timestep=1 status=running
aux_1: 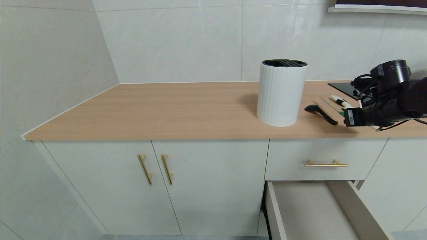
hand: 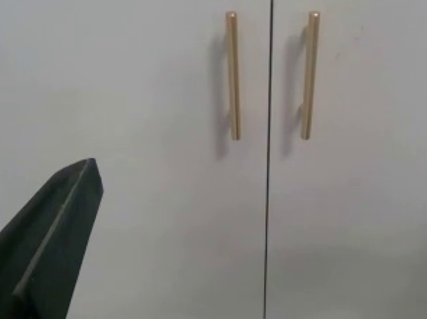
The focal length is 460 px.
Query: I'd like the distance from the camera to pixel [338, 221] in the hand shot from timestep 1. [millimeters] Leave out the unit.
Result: 655
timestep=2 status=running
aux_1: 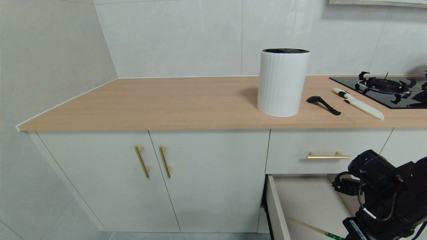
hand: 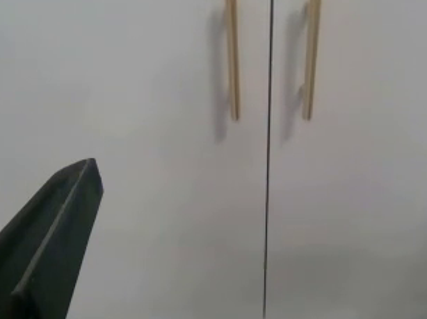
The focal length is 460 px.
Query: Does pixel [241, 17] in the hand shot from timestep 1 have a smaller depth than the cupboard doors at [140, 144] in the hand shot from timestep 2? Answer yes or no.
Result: Yes.
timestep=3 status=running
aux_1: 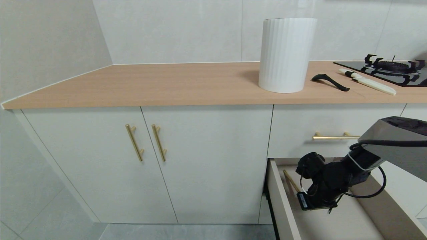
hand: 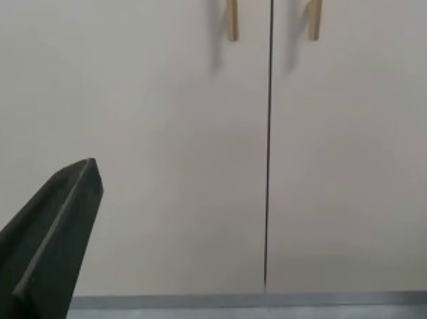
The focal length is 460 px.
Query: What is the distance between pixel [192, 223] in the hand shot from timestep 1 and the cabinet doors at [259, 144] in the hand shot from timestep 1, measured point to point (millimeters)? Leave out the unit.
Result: 171
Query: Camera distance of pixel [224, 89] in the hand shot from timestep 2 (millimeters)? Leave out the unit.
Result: 533
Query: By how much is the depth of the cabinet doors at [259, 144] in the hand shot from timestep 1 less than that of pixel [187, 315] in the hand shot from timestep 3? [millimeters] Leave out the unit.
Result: 285
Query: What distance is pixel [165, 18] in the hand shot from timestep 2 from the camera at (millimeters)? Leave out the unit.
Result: 484
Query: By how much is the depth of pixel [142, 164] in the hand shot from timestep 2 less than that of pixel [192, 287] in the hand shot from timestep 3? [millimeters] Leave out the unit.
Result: 157
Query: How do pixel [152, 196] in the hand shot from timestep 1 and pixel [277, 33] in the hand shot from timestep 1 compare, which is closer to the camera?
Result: pixel [277, 33] in the hand shot from timestep 1
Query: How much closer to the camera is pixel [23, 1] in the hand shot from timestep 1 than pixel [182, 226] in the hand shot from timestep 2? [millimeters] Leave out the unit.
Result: 193
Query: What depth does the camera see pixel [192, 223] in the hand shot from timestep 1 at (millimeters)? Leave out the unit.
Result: 668
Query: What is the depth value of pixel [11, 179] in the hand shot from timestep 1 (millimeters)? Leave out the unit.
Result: 622
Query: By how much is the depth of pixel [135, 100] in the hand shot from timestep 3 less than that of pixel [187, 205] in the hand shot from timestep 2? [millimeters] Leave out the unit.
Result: 97
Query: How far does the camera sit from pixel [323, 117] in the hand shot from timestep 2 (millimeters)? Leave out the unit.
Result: 550
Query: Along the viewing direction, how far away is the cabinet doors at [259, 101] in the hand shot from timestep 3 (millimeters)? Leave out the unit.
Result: 545
